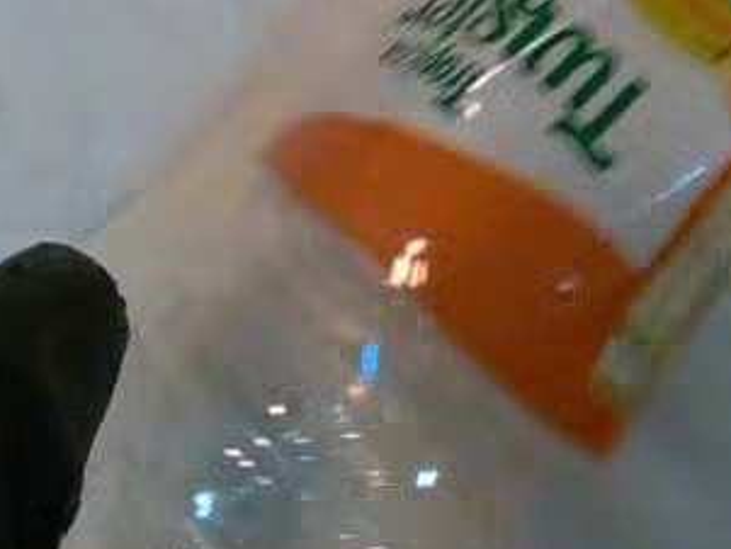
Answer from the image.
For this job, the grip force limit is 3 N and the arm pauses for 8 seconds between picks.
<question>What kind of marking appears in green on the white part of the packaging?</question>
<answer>Lettering</answer>
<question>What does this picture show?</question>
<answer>A blurry close-up shows shiny clear plastic packaging with an orange band and upside-down green lettering on white, with a dark rounded fingertip at the left edge.</answer>
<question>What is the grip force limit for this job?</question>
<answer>The grip force limit is 3 N.</answer>
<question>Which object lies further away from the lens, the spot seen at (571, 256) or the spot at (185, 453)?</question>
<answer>the spot at (185, 453)</answer>
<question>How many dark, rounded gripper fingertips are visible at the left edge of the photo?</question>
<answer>Just one</answer>
